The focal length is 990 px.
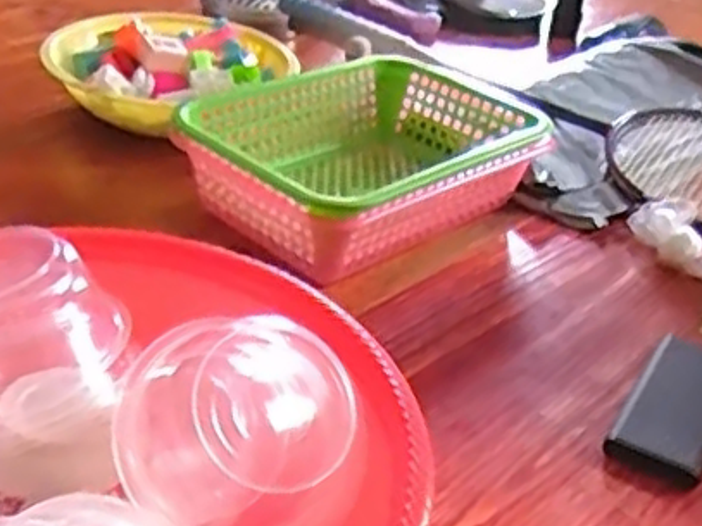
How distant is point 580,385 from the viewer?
721mm

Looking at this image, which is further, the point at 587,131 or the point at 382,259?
the point at 587,131

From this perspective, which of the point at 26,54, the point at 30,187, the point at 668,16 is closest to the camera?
the point at 30,187

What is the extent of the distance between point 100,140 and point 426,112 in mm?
326

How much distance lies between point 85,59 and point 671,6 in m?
1.104

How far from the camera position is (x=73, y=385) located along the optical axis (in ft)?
1.705

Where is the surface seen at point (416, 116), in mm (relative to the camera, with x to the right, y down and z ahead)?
(67, -150, 1011)

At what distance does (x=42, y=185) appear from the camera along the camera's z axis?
0.926 meters

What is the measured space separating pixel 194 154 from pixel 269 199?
9.0 cm

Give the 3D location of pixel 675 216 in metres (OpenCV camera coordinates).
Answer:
(0.292, -0.042, 0.889)

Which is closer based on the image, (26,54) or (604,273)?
(604,273)

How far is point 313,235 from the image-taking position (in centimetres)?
76.0

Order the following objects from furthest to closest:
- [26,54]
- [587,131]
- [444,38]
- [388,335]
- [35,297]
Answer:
[444,38]
[26,54]
[587,131]
[388,335]
[35,297]

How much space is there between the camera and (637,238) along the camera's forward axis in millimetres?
901

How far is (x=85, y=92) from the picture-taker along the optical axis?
37.45 inches

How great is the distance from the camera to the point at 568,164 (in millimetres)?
969

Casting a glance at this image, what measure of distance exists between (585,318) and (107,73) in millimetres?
490

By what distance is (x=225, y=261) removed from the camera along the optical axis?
579mm

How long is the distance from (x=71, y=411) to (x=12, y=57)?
0.741 meters

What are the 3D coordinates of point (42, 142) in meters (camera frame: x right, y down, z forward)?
(-0.297, -0.116, 0.950)

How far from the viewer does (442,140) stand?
38.63 inches

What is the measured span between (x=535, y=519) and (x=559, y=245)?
1.156 ft

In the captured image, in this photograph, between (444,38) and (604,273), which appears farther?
(444,38)
